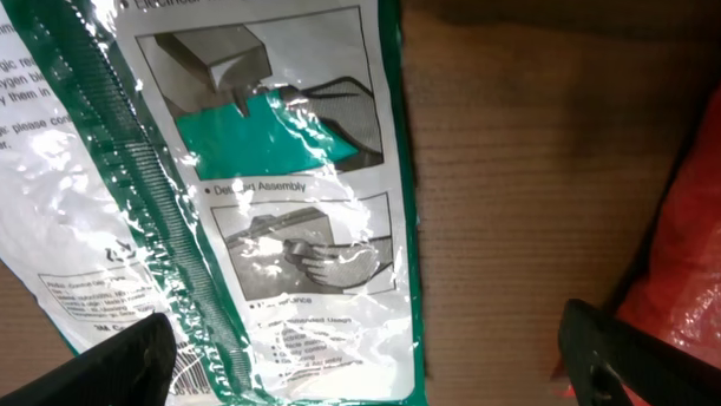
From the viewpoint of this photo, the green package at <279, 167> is 10.0 cm away.
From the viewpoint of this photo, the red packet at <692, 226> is 11.2 cm away.
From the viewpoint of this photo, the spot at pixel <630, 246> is 13.6 cm away.
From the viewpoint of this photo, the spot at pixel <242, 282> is 12.4 cm away.
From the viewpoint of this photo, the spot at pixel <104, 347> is 7.2 cm away.
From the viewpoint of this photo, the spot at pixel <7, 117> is 9.0 cm away.
